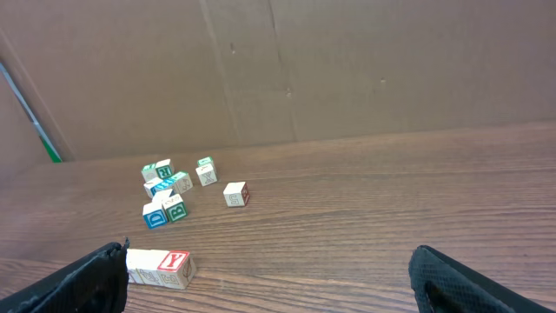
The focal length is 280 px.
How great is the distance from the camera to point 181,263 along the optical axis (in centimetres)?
33.2

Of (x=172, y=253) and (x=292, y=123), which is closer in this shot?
(x=172, y=253)

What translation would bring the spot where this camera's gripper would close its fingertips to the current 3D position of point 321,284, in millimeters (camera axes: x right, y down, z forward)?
(49, 103, 204)

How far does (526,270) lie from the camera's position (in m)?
0.265

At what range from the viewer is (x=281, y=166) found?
562 mm

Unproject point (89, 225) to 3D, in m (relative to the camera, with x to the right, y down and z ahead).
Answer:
(-0.342, 0.129, 0.512)

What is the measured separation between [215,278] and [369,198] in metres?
0.237

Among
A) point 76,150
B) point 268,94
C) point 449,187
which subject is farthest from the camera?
point 76,150

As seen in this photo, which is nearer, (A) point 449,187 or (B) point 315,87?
(A) point 449,187

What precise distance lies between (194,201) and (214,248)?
148 millimetres

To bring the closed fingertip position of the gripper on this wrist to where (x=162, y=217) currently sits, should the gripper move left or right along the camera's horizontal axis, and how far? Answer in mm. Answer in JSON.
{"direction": "left", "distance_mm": 185}

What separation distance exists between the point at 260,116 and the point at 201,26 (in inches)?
8.99

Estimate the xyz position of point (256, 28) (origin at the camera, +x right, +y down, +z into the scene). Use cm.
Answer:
(-3.8, -25.4, 56.1)

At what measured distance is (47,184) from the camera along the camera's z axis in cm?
75.4

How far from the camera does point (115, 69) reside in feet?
2.350

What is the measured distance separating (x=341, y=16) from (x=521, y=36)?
29.2cm

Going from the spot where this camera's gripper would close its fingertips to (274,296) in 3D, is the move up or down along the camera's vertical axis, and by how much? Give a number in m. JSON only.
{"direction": "down", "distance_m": 0.114}

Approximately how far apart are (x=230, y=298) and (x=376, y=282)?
156 mm

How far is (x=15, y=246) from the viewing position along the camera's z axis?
50.0 centimetres

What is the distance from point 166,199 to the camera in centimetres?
47.7

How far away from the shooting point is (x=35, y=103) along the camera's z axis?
34.62 inches

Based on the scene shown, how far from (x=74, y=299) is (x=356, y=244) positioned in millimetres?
318

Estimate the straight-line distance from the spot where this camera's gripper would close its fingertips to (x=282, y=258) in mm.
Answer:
265

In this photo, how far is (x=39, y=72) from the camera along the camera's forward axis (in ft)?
2.658

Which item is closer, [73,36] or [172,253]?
[172,253]

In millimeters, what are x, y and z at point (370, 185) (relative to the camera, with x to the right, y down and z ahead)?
(148, 47, 439)

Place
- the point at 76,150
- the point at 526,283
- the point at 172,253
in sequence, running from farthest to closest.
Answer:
1. the point at 76,150
2. the point at 172,253
3. the point at 526,283
